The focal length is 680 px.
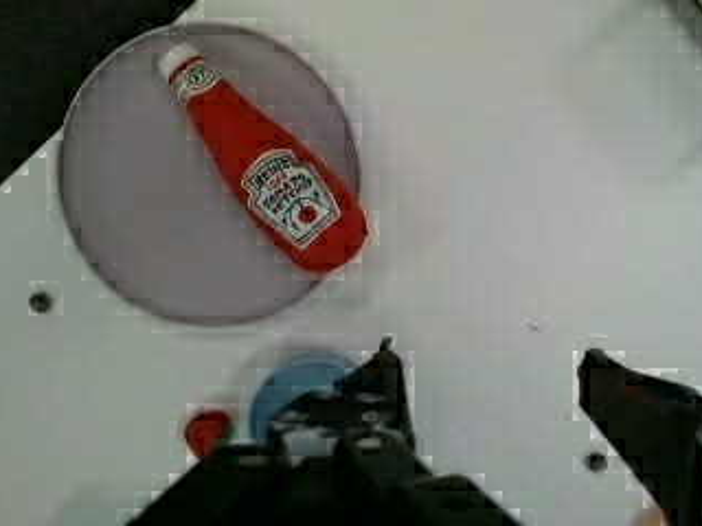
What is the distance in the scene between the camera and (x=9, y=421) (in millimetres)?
556

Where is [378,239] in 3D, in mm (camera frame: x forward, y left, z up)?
(557, -23, 19)

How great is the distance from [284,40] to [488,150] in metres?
0.188

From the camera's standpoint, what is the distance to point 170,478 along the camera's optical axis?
0.560 metres

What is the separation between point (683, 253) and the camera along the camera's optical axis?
563mm

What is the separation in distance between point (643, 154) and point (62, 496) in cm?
55.5

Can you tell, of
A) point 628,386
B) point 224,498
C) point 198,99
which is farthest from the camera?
point 198,99

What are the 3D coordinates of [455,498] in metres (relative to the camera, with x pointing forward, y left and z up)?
(0.086, -0.013, -0.030)

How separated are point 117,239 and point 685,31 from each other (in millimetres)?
494

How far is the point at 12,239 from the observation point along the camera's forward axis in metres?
0.542

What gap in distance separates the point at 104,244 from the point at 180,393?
0.135 metres

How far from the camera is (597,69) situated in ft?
1.840

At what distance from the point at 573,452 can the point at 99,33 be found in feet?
3.637

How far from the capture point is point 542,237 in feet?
1.847

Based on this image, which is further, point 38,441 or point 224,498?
point 38,441

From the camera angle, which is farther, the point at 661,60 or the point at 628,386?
the point at 661,60

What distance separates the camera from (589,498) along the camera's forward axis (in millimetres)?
556

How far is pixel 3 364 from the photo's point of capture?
55.3cm

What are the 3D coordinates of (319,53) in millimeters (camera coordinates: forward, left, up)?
(539, 25, 167)

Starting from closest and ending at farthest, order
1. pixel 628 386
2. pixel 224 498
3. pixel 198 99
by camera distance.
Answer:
pixel 224 498
pixel 628 386
pixel 198 99

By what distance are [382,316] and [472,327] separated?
0.076m

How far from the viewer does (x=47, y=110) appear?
1259 millimetres
